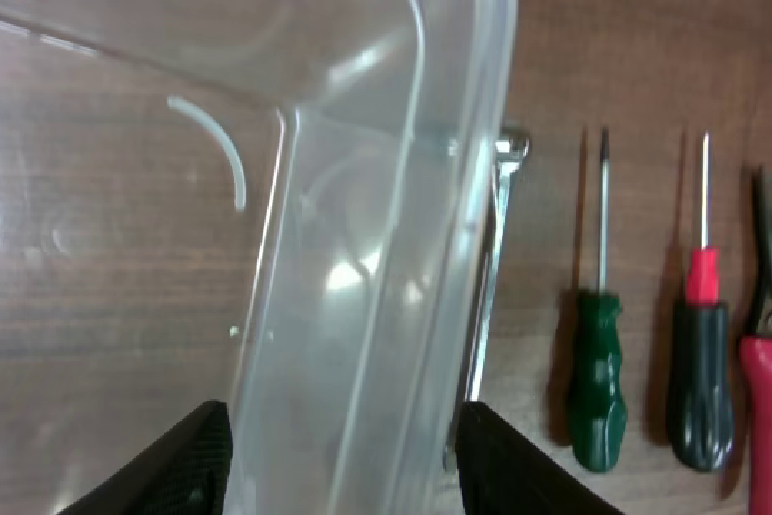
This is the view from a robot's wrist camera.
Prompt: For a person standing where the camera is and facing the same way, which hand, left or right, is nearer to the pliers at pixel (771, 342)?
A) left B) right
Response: B

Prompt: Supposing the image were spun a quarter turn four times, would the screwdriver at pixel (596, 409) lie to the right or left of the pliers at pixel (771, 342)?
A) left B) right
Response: A

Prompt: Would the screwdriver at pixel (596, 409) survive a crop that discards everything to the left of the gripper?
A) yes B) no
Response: A

